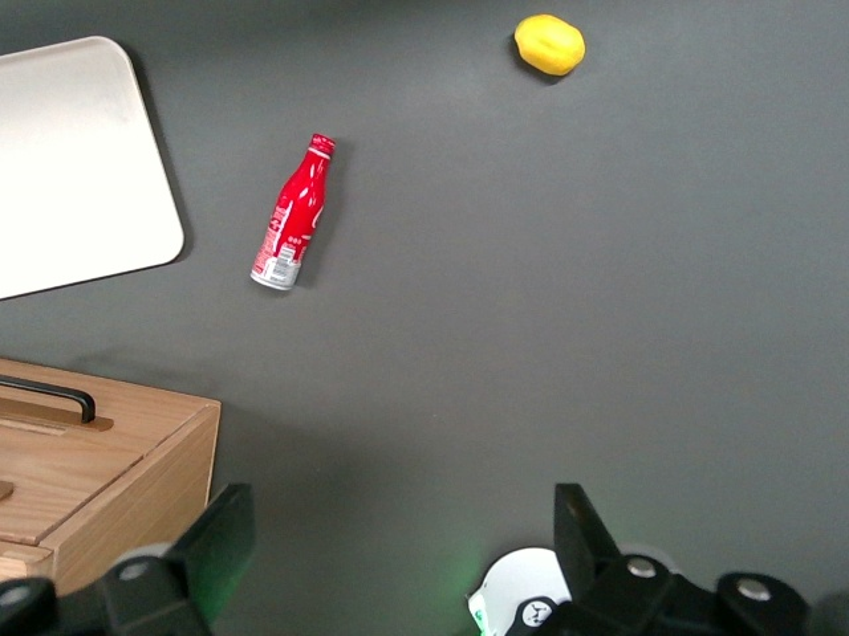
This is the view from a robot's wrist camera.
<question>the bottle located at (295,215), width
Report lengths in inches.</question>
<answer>2.0</answer>
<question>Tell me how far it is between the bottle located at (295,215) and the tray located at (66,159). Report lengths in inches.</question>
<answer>11.4</answer>
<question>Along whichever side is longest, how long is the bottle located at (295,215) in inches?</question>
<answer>7.5</answer>
